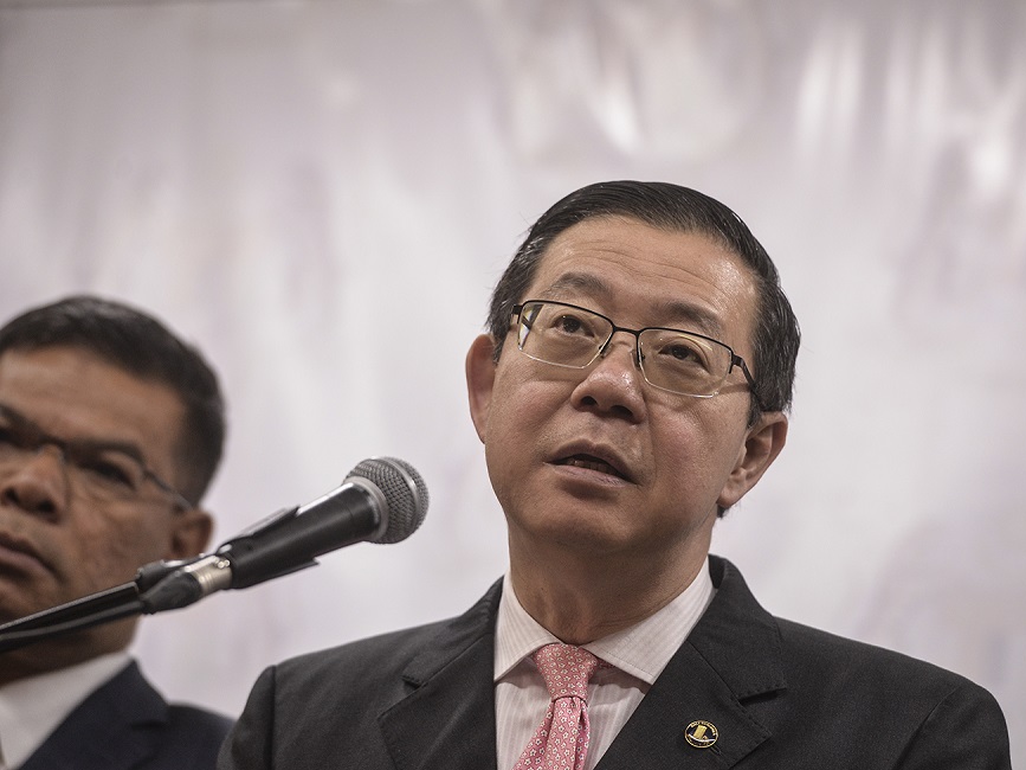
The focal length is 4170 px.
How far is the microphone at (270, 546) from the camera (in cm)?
204.0
